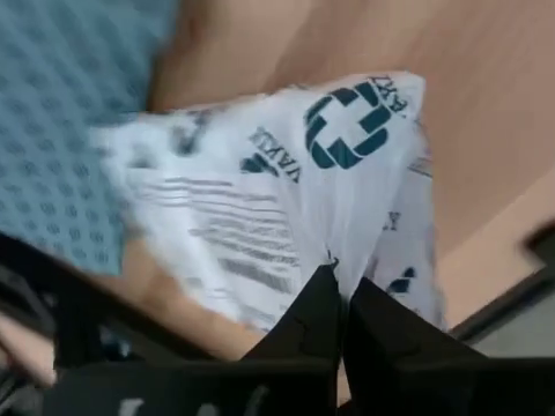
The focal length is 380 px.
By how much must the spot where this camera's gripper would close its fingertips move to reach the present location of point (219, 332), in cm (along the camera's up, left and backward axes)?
(-8.0, 6.2, -19.3)

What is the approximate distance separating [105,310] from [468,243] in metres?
0.276

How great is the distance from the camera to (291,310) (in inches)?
2.97

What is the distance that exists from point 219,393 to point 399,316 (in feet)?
0.152

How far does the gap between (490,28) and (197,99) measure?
0.504ft

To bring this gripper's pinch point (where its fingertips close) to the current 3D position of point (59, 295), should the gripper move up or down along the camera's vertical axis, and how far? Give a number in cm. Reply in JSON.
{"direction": "down", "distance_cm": 5.0}

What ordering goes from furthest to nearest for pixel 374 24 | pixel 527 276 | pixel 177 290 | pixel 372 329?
pixel 177 290 > pixel 527 276 > pixel 374 24 > pixel 372 329

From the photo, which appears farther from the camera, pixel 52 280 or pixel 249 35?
pixel 52 280

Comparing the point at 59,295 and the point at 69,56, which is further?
the point at 59,295

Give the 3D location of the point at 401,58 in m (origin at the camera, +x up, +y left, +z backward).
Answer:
(0.074, -0.061, -0.181)

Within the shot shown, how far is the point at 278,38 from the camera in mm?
191

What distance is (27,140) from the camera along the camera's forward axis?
0.213 m

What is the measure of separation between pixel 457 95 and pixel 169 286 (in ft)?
0.763

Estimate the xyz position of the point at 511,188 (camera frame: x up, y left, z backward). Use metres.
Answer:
(0.010, -0.128, -0.197)

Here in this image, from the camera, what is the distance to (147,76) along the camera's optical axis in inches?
7.82

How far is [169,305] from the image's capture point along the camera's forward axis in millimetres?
300

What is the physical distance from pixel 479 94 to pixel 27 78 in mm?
227

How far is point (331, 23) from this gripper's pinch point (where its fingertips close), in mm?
133

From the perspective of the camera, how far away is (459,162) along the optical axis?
0.647 ft

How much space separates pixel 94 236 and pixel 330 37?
0.187 meters

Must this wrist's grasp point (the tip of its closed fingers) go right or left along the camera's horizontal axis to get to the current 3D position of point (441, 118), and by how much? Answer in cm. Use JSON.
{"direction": "right", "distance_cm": 6.9}

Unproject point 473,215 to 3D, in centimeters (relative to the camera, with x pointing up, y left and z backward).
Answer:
(-0.4, -11.3, -20.9)

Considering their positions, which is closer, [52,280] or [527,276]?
[527,276]

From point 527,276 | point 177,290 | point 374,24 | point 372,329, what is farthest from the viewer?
point 177,290

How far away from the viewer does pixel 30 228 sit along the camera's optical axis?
0.245 metres

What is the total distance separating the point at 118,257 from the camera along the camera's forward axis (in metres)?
0.255

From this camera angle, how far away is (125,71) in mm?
194
